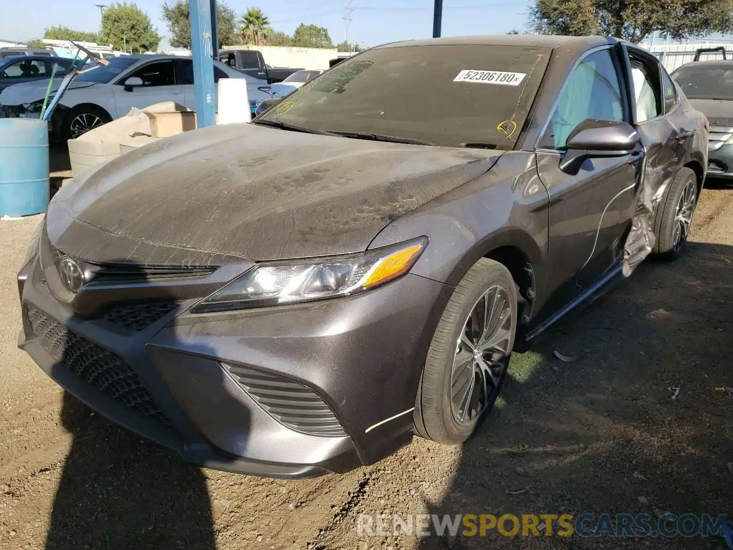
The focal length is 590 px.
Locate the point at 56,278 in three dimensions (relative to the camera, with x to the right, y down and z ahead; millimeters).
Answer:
(-1118, 12, 2117)

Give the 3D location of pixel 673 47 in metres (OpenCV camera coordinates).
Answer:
(11.61, -8.61, 22.16)

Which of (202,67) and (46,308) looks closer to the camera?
(46,308)

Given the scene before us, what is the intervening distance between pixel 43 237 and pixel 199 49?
13.9 feet

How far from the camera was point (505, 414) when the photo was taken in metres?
2.71

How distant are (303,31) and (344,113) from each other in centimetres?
7895

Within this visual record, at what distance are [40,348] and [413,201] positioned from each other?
5.09 ft

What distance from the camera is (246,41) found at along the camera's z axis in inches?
2255

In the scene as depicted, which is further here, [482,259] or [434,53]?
[434,53]

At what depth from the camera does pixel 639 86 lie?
3.85 metres

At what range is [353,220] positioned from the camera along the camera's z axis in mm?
1907

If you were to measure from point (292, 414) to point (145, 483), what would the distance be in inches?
32.6

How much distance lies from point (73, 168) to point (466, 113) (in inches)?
192

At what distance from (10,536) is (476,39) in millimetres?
3199

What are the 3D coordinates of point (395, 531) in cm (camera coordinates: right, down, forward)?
(10, 89, 205)

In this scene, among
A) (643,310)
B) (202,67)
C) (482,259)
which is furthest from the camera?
(202,67)

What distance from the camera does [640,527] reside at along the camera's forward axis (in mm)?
2071

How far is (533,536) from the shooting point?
2.02 metres

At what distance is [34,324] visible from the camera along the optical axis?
2313mm

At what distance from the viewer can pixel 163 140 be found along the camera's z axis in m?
3.03

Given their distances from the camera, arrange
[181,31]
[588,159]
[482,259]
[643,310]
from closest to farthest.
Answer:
[482,259] → [588,159] → [643,310] → [181,31]

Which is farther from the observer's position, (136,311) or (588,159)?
(588,159)

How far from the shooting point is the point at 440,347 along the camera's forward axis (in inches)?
81.1
